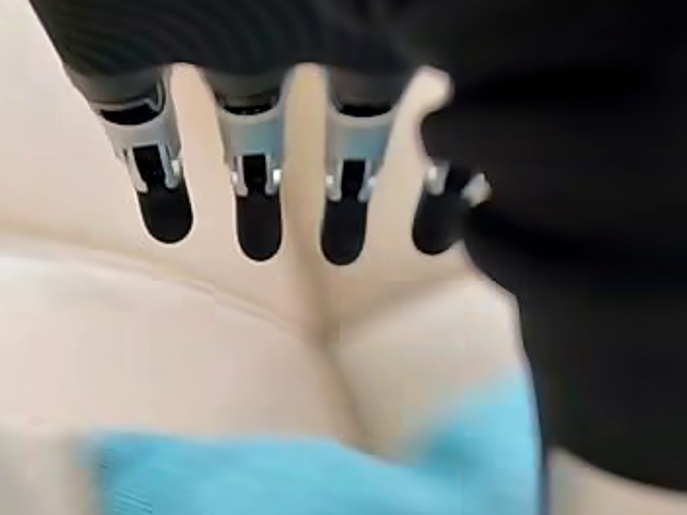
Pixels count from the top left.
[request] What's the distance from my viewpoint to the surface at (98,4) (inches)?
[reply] ~3.2 inches.
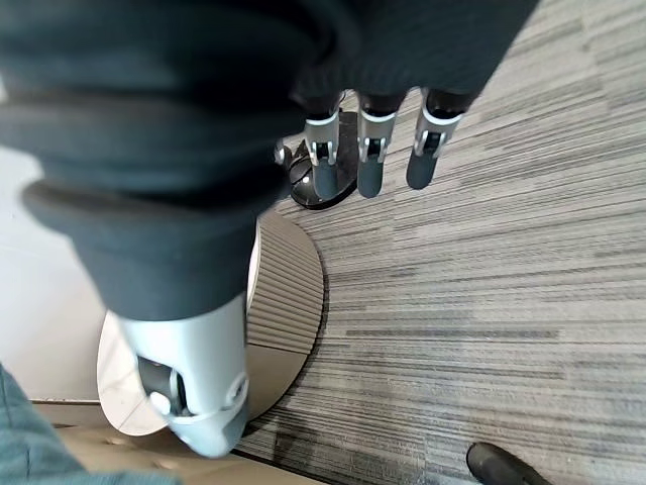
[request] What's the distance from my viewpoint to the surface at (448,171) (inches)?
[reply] ~30.0 inches.
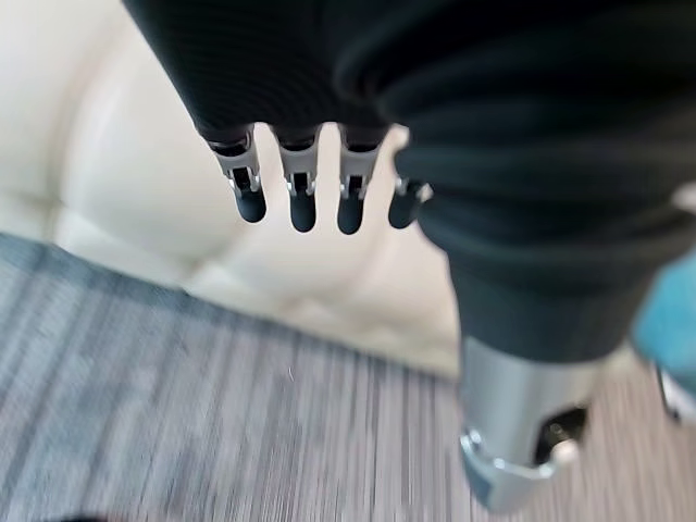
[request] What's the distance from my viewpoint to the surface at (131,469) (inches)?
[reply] ~20.4 inches.
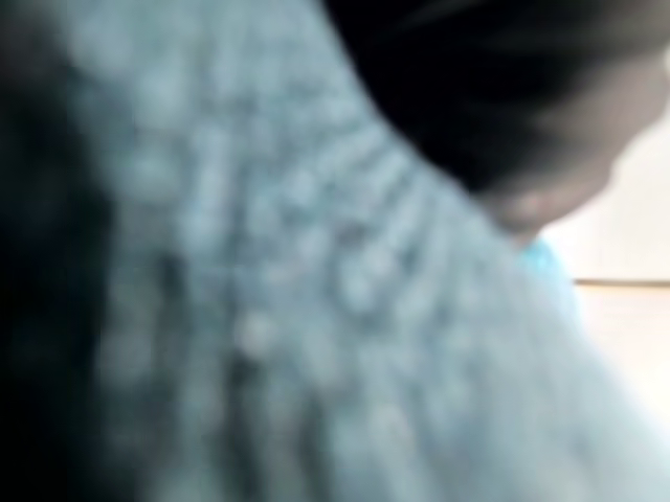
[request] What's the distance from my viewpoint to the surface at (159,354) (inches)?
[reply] ~1.6 inches.
